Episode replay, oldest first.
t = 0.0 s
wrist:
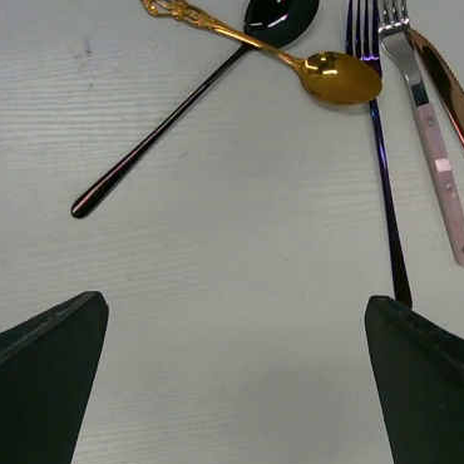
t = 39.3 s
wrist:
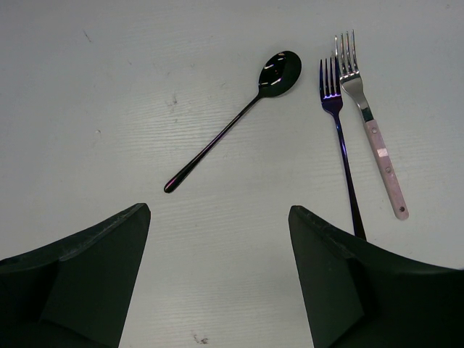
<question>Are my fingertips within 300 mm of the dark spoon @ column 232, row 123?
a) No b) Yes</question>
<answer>b</answer>
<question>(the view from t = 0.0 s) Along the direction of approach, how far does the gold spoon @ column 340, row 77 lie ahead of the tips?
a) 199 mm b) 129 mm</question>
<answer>a</answer>
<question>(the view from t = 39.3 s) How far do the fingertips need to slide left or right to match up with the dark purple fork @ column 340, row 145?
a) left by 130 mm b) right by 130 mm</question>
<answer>b</answer>
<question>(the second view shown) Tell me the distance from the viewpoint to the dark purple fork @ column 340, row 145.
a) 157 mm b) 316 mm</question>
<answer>b</answer>
